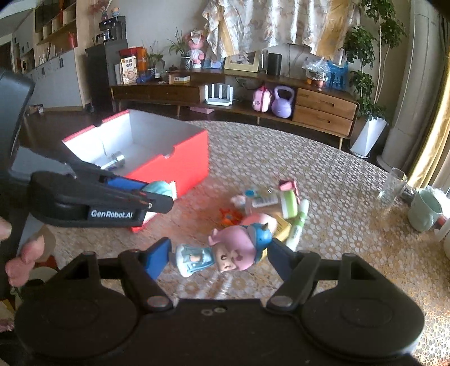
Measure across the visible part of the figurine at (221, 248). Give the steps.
Actual size ≈ 2.7 cm
Endpoints: (220, 230), (224, 271)
Size in pixels = √((224 − 220)² + (271 − 230)²) = 41 px
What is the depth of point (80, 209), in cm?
10.8
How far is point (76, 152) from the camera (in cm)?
42.3
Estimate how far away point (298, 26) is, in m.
1.254
